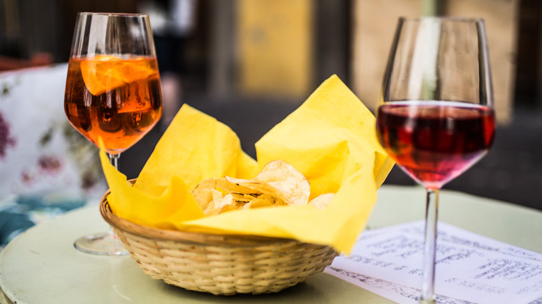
The real width of the red wine at <435, 137> is roughly 3 inches.
At full length, the pile of potato chips at <258, 190> measures close to 4 inches.
Edge to edge, the wine glass at <112, 91> spans 3 inches.
In the comparison of the wine glass at <112, 91> and the wicker basket at <219, 257>, the larger is the wine glass.
Given the wicker basket at <219, 257> and the wine glass at <112, 91>, the farther one from the lens is the wine glass.
Lengthwise, the woven basket rim at <181, 233> comes in at around 6 inches.
